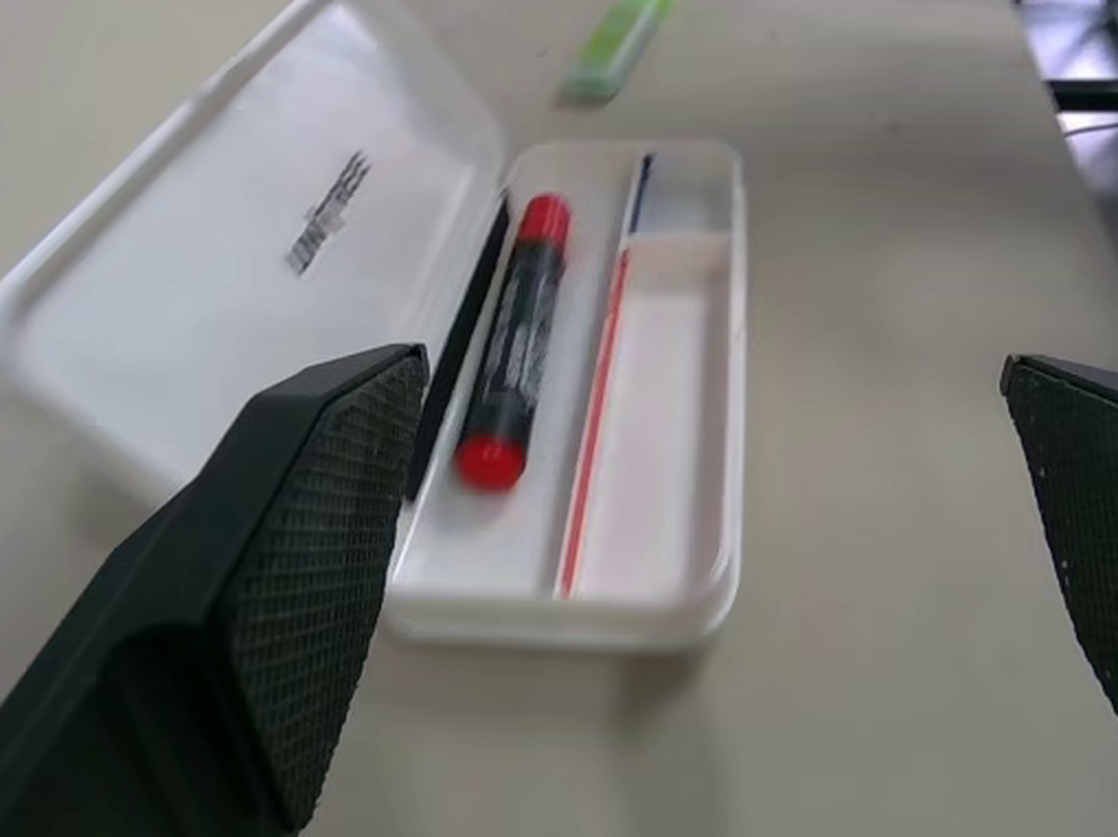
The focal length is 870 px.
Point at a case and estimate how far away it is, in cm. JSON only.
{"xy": [310, 215], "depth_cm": 22.4}
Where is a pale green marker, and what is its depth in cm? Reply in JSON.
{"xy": [630, 23], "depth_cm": 41.0}
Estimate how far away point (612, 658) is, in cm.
18.6
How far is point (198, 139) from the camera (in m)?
0.201
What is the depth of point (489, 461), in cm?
21.8
